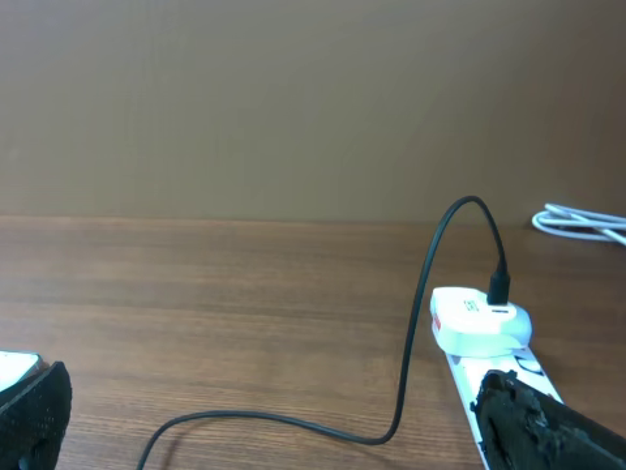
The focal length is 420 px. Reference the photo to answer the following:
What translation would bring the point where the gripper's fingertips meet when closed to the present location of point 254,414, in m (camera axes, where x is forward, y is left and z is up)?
(0.221, 0.035, -0.100)

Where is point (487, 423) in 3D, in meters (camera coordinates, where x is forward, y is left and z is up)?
(0.095, -0.037, -0.041)

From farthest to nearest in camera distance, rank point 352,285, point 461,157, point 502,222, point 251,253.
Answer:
point 502,222 > point 461,157 > point 251,253 > point 352,285

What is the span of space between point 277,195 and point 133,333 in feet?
1.008

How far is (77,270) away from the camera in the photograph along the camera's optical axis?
1.621 feet

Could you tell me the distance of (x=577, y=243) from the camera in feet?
1.967

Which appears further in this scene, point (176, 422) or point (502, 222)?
point (502, 222)

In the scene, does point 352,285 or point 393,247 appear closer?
point 352,285

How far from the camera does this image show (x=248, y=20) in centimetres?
52.9

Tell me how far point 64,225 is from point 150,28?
315 millimetres

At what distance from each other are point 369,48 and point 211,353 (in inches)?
16.42

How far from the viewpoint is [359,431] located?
0.308 meters

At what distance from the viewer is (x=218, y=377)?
13.65 inches

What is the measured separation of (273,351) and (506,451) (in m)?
0.308

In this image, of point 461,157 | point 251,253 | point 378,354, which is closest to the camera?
point 378,354

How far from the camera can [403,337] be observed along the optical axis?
1.330ft

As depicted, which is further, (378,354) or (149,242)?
(149,242)

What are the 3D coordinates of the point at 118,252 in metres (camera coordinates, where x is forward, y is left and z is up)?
(0.539, 0.258, -0.023)

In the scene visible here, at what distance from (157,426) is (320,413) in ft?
0.398

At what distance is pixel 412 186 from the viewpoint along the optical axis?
627mm

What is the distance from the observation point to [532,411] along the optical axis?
7.9 centimetres

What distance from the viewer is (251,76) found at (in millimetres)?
558

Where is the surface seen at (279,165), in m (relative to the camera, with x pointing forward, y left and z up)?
(0.611, 0.049, 0.101)

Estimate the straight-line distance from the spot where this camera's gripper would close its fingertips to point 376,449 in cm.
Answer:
23.5

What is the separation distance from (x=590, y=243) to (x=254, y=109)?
1.601 ft

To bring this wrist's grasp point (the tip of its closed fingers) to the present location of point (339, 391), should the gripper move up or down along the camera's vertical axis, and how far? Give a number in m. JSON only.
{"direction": "down", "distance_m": 0.090}

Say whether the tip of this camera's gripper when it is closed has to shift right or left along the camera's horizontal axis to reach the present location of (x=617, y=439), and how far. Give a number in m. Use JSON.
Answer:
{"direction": "right", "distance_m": 0.055}
